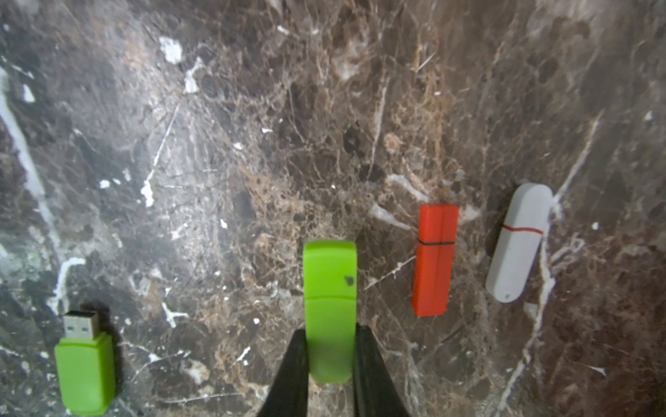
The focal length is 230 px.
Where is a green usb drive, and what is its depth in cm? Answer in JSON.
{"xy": [84, 351], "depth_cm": 10.9}
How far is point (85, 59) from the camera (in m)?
0.090
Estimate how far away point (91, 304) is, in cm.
11.3
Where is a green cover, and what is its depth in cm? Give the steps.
Pixel: (329, 256)
Edge pixels: (305, 311), (356, 311)
Apparent size = 356 - 305 = 51 px
True size ~ 1.8 cm
Distance from the camera = focal length * true size / apparent size = 230 * 1.8 / 51 = 8.1 cm
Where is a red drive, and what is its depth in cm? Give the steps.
Pixel: (438, 220)
Edge pixels: (429, 315), (440, 204)
Apparent size = sqrt((440 - 429)**2 + (315 - 204)**2) = 112 px
True size ~ 5.5 cm
Distance from the camera = focal length * true size / apparent size = 230 * 5.5 / 112 = 11.3 cm
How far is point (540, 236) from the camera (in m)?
0.118
